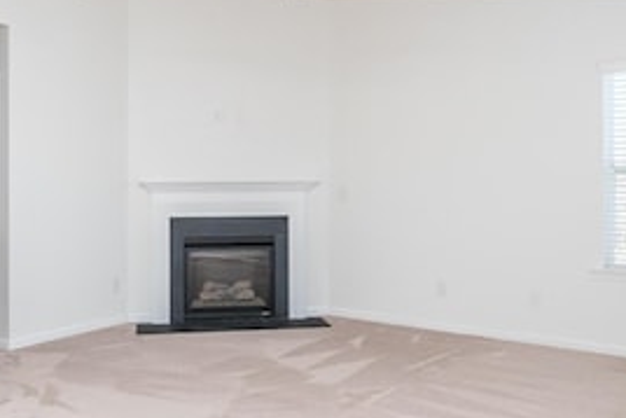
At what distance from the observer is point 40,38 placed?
5079 millimetres

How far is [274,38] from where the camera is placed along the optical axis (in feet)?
20.9

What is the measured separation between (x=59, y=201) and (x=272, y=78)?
2170 mm

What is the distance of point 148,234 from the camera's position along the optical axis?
6.01m

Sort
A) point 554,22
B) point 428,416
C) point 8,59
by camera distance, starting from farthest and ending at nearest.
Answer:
point 554,22 → point 8,59 → point 428,416

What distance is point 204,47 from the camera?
611 centimetres

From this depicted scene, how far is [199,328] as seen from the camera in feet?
19.2

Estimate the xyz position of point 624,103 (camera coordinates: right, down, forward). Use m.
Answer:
(2.23, -0.78, 5.62)

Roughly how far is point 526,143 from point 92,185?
3.40m

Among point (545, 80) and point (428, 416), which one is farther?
point (545, 80)

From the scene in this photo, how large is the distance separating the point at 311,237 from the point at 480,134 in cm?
168

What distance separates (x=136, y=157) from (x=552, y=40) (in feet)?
11.1

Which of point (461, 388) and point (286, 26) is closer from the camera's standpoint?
point (461, 388)

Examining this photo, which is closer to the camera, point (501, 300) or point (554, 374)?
point (554, 374)

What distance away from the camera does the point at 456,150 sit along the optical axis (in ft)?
20.2

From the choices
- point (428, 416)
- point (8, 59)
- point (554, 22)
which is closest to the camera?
point (428, 416)

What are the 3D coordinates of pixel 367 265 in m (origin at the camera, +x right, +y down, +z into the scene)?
(0.45, 0.48, 6.52)

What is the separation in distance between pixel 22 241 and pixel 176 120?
1692 millimetres

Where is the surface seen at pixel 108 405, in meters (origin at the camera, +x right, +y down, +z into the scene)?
(-1.12, 1.07, 3.94)

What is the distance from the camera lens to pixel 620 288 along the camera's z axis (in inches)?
222

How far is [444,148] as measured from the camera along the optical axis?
618 cm

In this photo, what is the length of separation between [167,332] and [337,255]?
1739 mm

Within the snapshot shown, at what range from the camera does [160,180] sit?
5.94 meters
